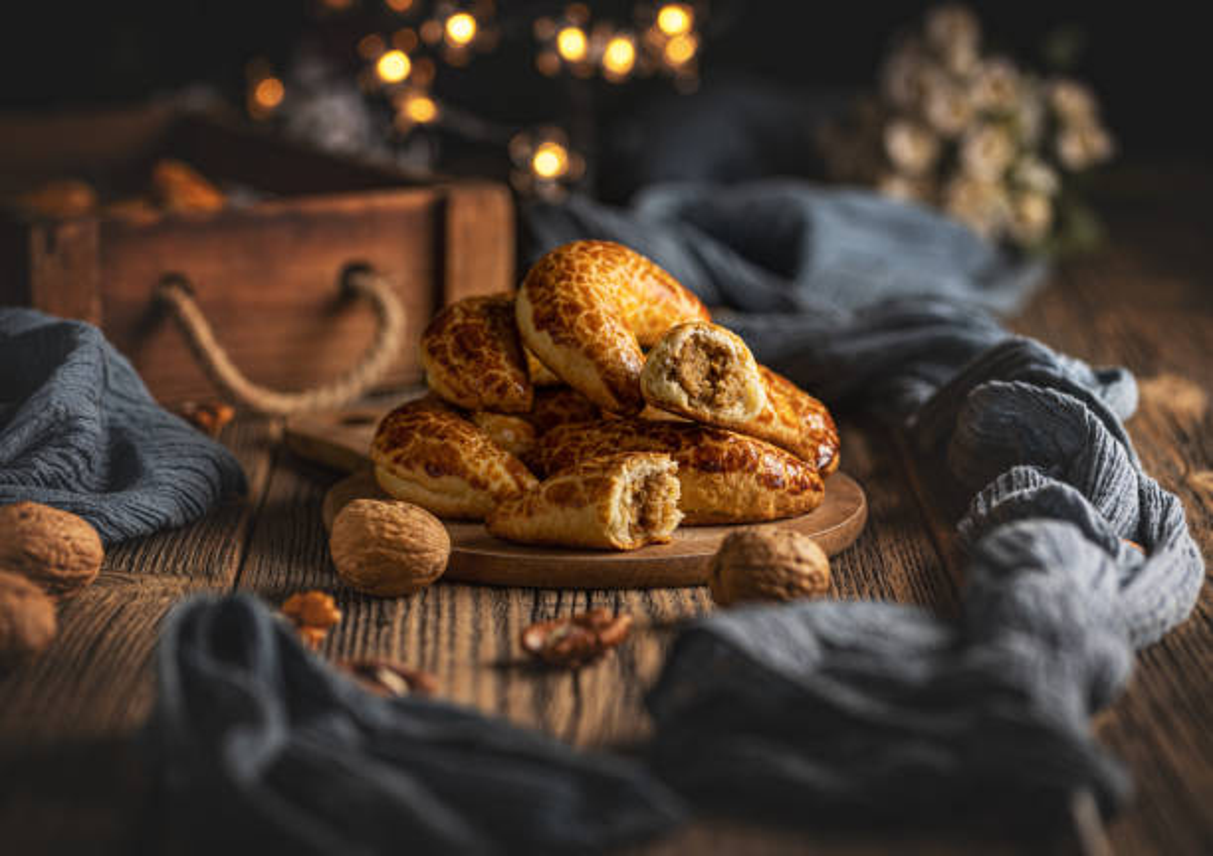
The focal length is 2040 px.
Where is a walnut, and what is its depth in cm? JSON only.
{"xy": [768, 567], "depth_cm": 61.1}
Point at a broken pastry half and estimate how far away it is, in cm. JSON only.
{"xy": [597, 506], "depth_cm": 64.3}
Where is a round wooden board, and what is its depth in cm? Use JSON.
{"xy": [609, 563], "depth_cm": 64.8}
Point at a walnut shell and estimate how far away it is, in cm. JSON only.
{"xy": [389, 547], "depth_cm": 63.7}
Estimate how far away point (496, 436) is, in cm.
69.3
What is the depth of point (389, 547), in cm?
63.7
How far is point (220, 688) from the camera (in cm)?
52.6
